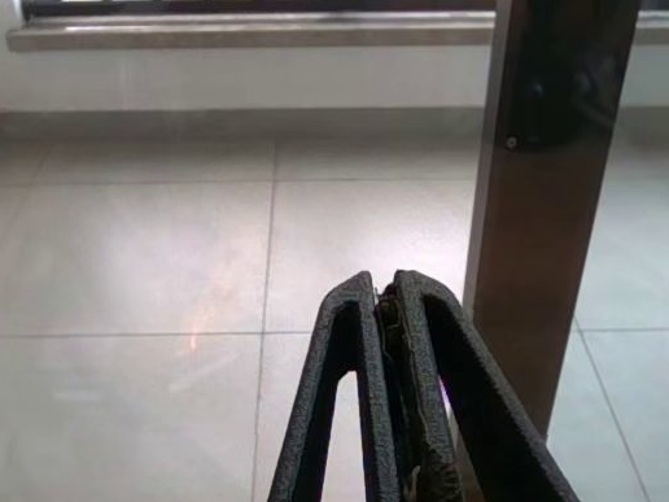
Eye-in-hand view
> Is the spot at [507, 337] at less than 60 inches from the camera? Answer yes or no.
Yes.
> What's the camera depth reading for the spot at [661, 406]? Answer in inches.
I'd say 26.1 inches.
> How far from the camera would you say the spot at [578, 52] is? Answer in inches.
About 20.0 inches.
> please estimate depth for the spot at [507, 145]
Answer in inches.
21.5 inches from the camera.
